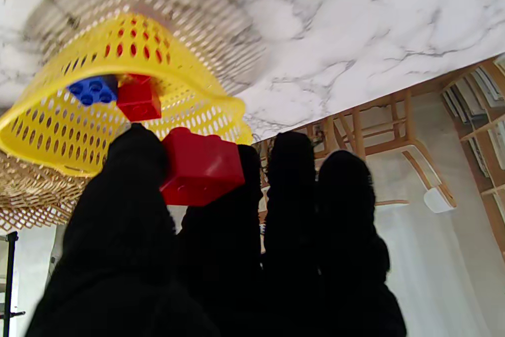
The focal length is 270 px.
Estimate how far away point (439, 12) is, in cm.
21.3
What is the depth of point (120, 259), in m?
0.06
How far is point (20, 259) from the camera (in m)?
1.13
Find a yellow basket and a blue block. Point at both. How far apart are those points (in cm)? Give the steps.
Yellow basket: at (58, 133), depth ≈ 23.5 cm
Blue block: at (93, 89), depth ≈ 22.0 cm
Gap in the image plane ≈ 5.1 cm
Depth gap = 23.5 - 22.0 = 1.5 cm
Distance = √(gap in the image plane² + depth gap²) = √(5.1² + 1.5²) = 5.3 cm
